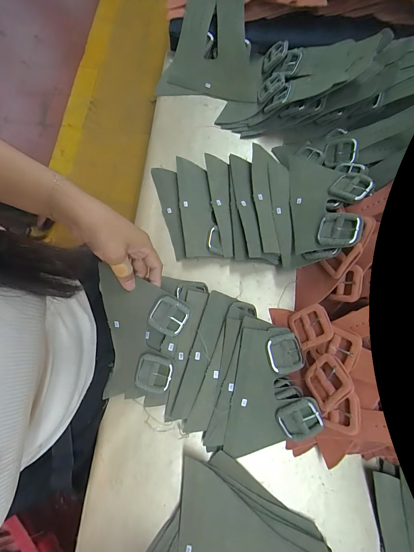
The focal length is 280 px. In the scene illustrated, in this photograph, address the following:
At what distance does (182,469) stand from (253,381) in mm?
139

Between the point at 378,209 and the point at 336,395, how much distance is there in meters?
0.225

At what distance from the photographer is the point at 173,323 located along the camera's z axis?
1.166 feet

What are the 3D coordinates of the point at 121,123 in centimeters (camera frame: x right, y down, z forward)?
(-44.2, -78.5, 144.0)

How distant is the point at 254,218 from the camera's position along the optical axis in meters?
0.405

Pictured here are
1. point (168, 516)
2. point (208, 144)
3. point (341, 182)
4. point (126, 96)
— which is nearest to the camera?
point (168, 516)

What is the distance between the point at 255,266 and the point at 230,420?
0.210m

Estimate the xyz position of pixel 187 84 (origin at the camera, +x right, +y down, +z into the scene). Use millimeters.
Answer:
(-35, -342, 499)

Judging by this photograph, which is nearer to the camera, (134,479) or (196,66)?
(134,479)

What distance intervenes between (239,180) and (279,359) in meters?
0.259

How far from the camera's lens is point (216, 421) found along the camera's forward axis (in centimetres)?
33.5

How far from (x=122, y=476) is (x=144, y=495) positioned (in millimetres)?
34

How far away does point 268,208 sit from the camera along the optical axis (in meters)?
0.404

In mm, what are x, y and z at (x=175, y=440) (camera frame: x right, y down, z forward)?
(-39, 205, 349)

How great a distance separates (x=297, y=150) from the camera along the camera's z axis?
0.456 meters

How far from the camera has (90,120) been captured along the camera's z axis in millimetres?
1440

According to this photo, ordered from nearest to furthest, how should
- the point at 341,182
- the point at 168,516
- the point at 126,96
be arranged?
the point at 168,516
the point at 341,182
the point at 126,96

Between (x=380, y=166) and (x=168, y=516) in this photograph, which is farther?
(x=380, y=166)

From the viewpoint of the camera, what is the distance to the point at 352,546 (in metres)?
0.315

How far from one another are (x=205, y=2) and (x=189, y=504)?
75.3cm

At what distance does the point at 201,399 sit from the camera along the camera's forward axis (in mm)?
335

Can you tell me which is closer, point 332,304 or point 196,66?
point 332,304

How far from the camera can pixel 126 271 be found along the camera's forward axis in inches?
12.82
